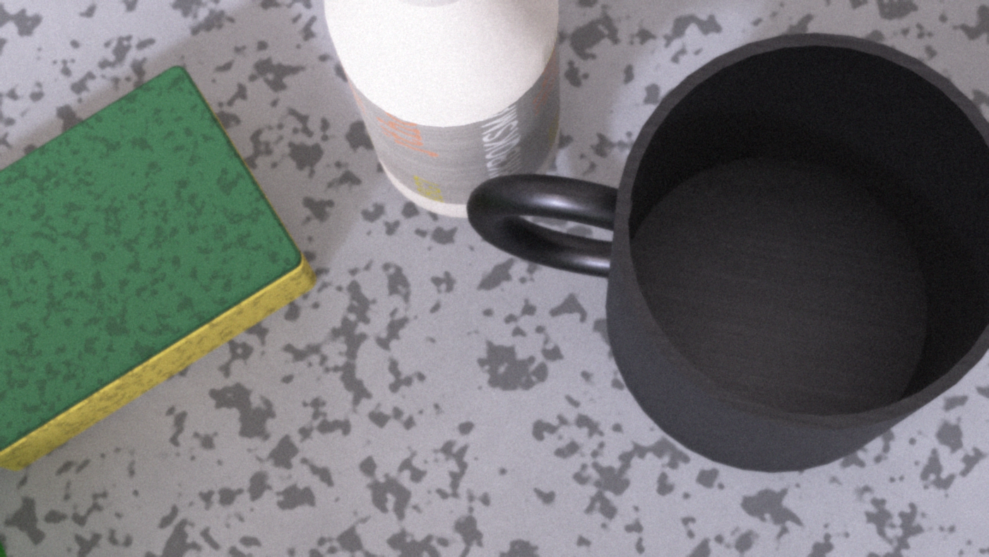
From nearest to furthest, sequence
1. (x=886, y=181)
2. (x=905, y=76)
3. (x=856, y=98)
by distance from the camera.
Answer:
1. (x=905, y=76)
2. (x=856, y=98)
3. (x=886, y=181)

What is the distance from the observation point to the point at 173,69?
1.507 feet

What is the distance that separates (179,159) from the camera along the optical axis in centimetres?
45.4

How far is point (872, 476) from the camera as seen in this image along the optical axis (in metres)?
0.46

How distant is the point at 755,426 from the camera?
0.39 m

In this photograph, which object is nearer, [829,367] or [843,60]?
[843,60]

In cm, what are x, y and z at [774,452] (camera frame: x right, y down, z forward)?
(6.8, 4.2, 41.9)

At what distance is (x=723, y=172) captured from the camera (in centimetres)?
47.8

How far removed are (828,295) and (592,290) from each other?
0.06m

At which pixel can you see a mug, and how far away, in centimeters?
(781, 248), 47.3 centimeters

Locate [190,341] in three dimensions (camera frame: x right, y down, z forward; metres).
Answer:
(-0.080, 0.016, 0.455)

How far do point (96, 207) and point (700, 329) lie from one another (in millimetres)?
163

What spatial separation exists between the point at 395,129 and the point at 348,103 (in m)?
0.08

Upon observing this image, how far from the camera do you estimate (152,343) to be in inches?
17.49

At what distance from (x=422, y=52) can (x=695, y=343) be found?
0.452ft

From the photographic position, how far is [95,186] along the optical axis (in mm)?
454

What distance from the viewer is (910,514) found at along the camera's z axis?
0.46 m

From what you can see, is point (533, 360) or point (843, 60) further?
point (533, 360)
